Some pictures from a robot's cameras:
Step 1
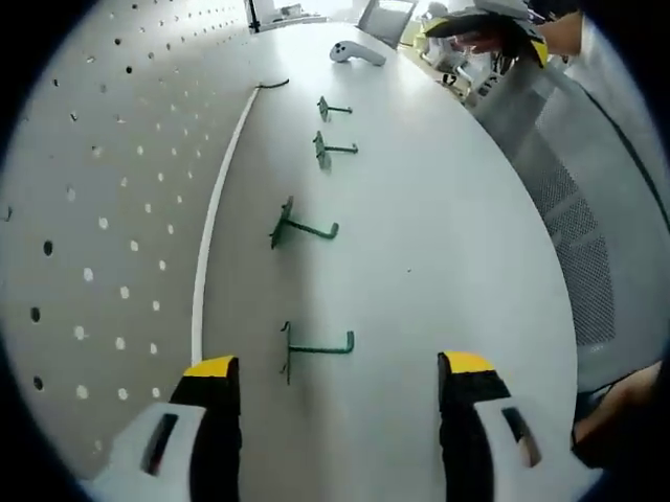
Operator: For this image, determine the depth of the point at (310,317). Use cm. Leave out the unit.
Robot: 14.3
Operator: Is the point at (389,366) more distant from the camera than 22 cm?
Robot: No
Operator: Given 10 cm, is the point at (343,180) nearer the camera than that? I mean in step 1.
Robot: No
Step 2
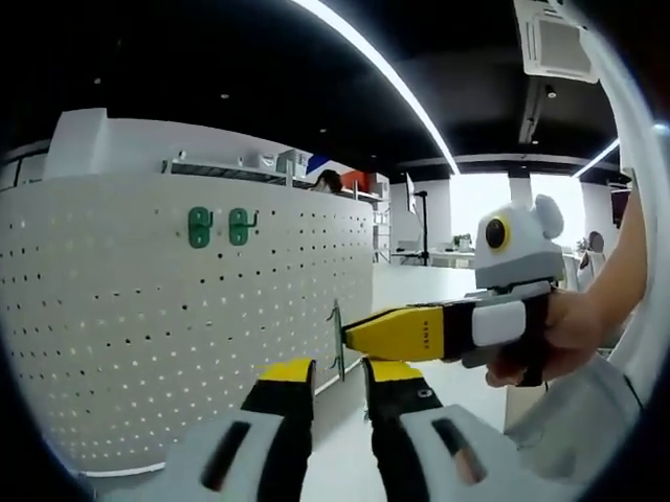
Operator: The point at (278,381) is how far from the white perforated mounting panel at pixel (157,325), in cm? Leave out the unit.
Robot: 18.0
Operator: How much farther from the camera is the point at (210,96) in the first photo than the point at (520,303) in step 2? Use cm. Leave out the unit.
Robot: 6.7
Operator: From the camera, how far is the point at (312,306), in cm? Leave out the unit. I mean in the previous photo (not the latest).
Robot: 14.6
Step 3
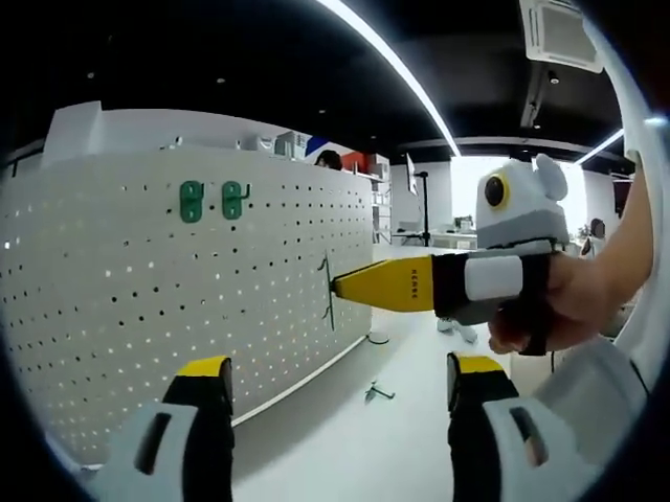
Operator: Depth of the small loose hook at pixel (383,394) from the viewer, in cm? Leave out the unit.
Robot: 31.5
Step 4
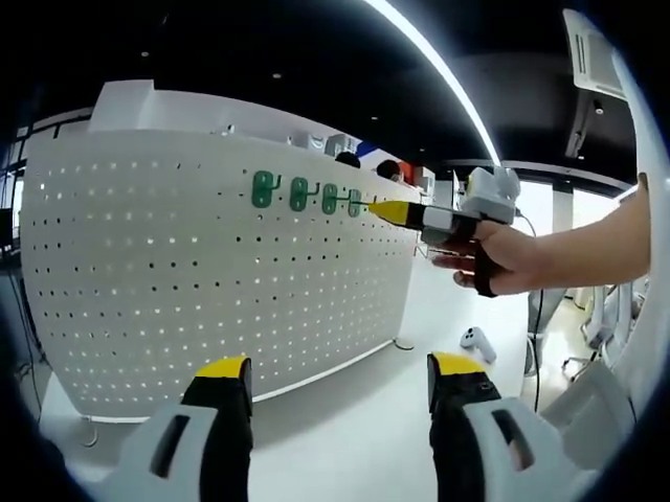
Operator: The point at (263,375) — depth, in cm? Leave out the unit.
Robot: 28.8
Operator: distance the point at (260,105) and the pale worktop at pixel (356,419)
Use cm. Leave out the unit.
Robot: 320.0
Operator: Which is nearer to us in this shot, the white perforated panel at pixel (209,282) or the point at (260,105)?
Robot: white perforated panel at pixel (209,282)
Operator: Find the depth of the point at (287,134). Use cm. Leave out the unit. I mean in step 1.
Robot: 22.5
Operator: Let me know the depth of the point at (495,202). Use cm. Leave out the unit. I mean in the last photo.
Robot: 20.6
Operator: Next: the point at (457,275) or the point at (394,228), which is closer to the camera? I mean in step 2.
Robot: point at (457,275)
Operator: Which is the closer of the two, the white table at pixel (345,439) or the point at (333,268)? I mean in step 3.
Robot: white table at pixel (345,439)
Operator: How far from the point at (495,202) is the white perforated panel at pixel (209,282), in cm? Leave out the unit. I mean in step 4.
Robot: 34.2
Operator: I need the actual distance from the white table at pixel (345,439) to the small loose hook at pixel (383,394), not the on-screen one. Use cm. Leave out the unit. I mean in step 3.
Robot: 11.1
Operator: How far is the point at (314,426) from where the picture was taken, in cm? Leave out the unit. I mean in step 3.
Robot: 25.2
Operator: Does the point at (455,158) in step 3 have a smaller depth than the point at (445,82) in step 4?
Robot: No
